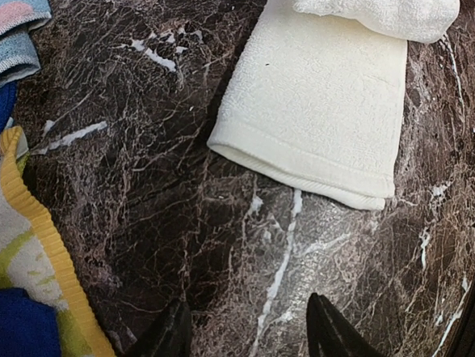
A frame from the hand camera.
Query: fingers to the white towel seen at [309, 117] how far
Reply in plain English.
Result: The separation between the fingertips and the white towel seen at [309, 117] measures 119 mm.
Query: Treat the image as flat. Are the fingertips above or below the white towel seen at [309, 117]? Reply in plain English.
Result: In the image, the fingertips are below the white towel seen at [309, 117].
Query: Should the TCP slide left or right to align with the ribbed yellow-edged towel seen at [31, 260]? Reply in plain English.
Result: With respect to the fingers, the ribbed yellow-edged towel seen at [31, 260] is located on the left.
